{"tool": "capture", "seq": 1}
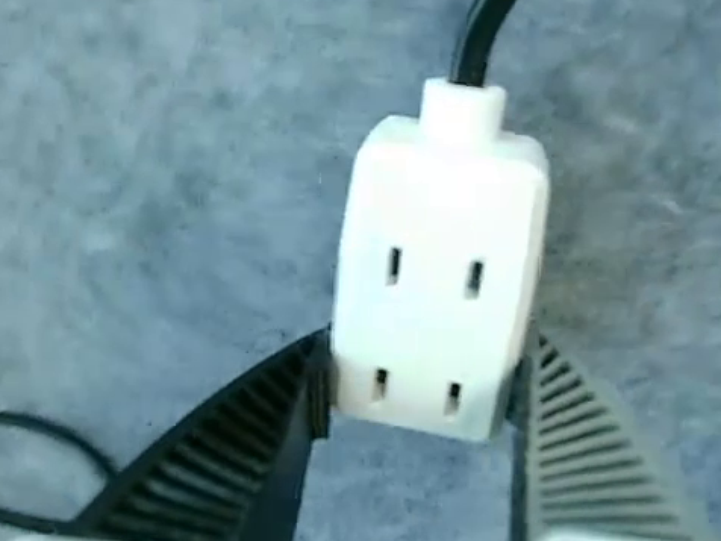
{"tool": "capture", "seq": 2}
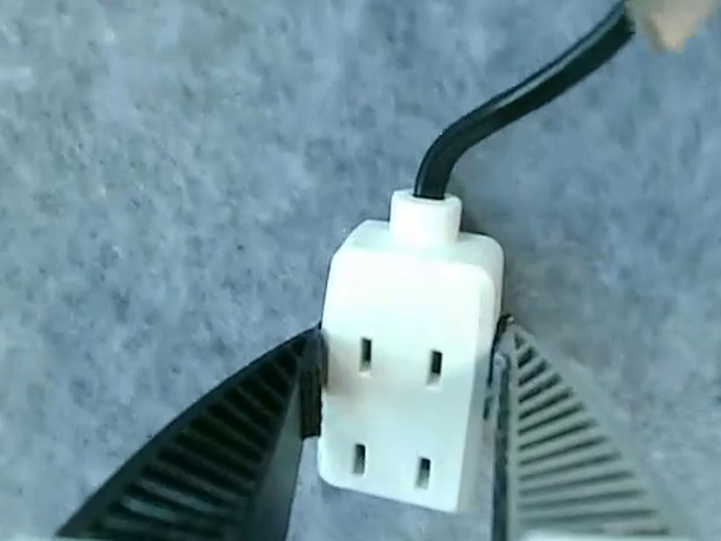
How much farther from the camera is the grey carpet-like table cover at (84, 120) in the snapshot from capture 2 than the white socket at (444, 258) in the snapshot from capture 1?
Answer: 26 millimetres
